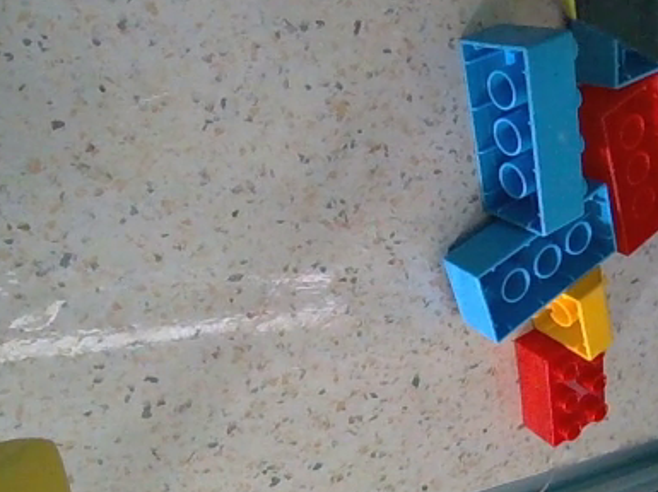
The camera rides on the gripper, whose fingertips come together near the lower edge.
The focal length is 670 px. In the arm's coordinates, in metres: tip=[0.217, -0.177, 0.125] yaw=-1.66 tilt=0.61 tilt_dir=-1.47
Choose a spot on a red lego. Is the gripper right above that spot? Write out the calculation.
Red lego: at (561, 383)
Going straight down, the gripper lands at: (158, 238)
Offset right in the image ~ 0.145 m
Offset up in the image ~ -0.087 m
Image right, in the arm's axes = (cos(yaw), sin(yaw)) = (cos(-1.66), sin(-1.66)) = (-0.089, -0.996)
Image up, in the arm's axes = (-sin(yaw), cos(yaw)) = (0.996, -0.089)
Move = offset right * image right + offset up * image up = 0.145 * (-0.089, -0.996) + (-0.087) * (0.996, -0.089) = (-0.100, -0.137) m
Goal = tip + move = (0.217, -0.177) + (-0.100, -0.137) = (0.117, -0.314) m
Distance to move = sqrt((-0.100)**2 + (-0.137)**2) = 0.170 m
Lined up (within 0.02 m)? 0.170 >= 0.02, so no
